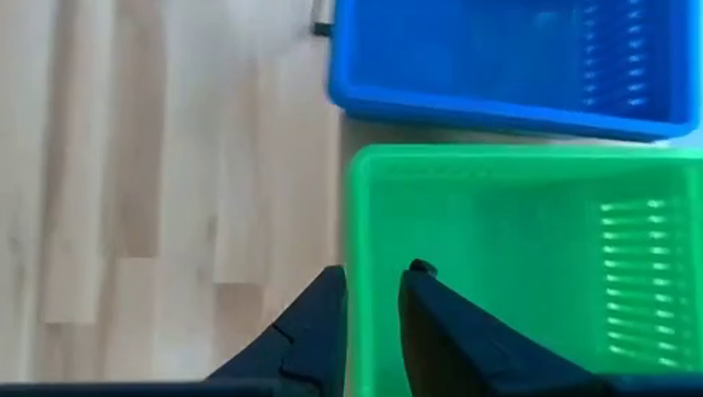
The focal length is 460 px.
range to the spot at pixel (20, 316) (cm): 32.9
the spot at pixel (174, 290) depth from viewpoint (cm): 35.5
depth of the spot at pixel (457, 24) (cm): 24.8
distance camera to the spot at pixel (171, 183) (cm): 36.1
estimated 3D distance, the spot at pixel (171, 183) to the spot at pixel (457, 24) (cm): 24.2
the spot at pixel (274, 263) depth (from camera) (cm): 37.3
